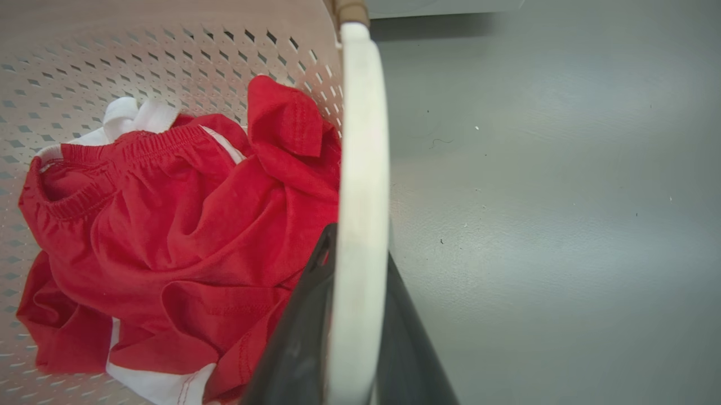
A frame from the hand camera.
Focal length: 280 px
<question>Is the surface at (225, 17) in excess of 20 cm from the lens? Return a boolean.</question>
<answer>False</answer>
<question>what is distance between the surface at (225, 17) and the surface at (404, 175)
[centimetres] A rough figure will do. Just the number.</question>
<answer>15</answer>
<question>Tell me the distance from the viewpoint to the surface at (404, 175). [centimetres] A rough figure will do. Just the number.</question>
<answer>23</answer>
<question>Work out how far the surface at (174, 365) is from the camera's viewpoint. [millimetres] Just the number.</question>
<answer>153</answer>
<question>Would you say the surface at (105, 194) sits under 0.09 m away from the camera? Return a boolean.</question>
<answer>False</answer>
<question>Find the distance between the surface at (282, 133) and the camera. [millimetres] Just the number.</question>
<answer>164</answer>
